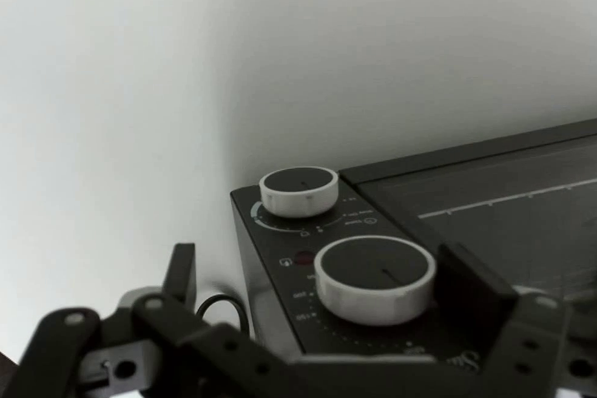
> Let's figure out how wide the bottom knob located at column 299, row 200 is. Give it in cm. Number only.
4.1
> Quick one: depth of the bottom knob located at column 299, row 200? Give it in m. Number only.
0.223
